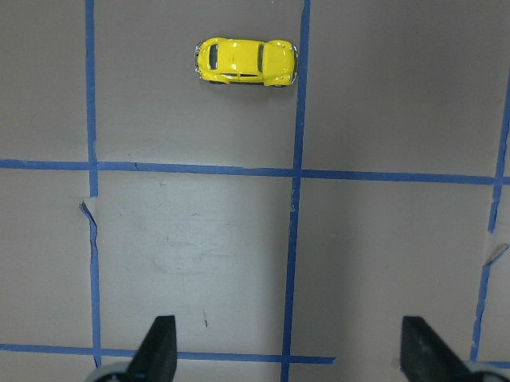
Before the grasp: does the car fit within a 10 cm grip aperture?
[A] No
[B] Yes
[B] Yes
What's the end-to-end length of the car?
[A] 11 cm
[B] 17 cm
[A] 11 cm
